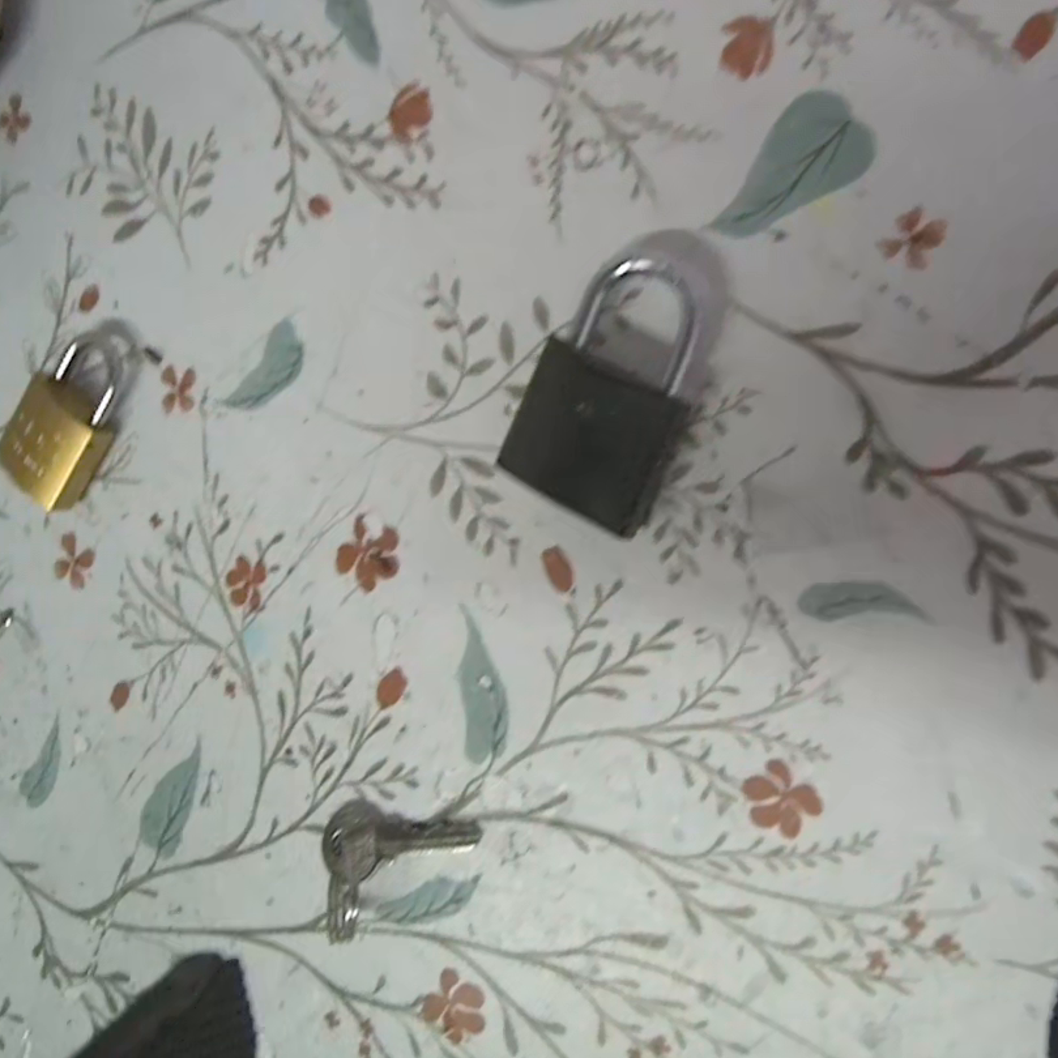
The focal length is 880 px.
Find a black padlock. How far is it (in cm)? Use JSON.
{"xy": [597, 429], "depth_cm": 17.0}
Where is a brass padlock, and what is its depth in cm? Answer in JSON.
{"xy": [56, 435], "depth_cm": 22.0}
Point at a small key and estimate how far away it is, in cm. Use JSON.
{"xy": [370, 837], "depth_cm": 19.8}
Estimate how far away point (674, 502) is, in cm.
17.8
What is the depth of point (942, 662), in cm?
16.0
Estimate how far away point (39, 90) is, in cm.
23.7
